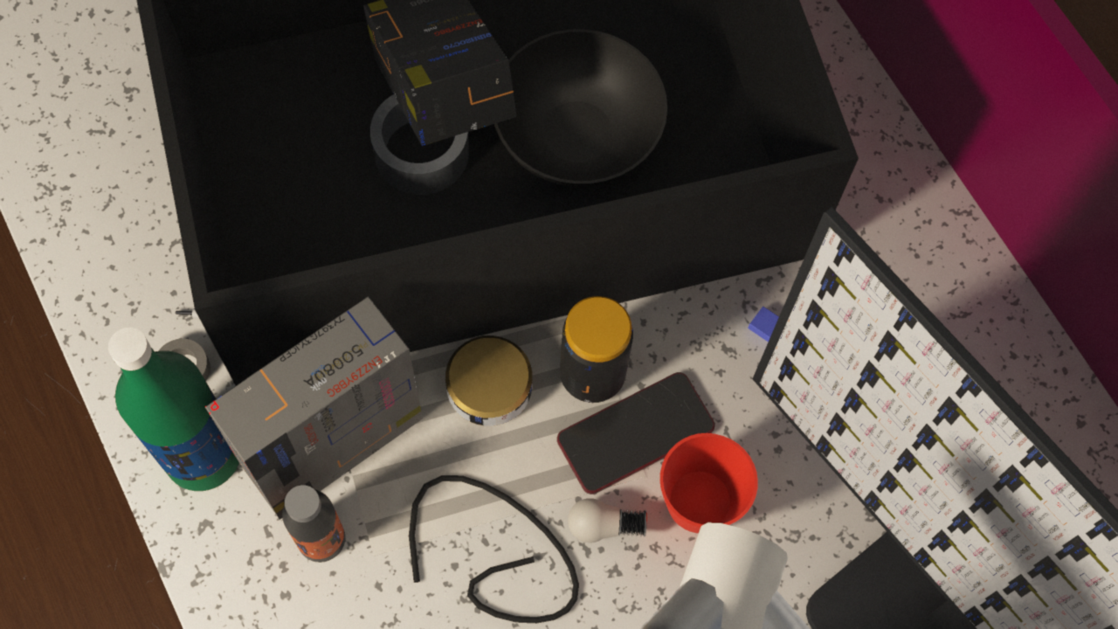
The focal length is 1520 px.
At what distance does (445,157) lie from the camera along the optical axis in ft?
5.06

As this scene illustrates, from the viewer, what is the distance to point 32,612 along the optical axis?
2013 mm

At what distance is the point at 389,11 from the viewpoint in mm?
1553

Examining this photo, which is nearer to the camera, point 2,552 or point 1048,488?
point 1048,488

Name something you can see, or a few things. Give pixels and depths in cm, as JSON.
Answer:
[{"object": "can", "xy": [488, 380], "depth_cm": 147.1}]

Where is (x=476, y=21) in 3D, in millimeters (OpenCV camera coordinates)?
(-83, -295, 1524)

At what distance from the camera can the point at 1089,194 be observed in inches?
54.75

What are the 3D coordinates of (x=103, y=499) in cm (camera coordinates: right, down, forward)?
(-62.3, 25.3, 207.2)

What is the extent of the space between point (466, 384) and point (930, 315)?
0.56 metres

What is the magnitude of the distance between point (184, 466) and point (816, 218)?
2.099 feet

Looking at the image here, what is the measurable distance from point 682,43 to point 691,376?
1.261ft

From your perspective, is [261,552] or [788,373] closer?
[788,373]

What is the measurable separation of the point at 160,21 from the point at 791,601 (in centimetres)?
81.5

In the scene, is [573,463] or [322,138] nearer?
[573,463]

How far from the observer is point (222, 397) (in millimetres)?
1286

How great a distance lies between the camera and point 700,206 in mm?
1370

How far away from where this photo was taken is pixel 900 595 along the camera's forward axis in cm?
142.9

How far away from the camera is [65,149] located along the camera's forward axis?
1592 mm
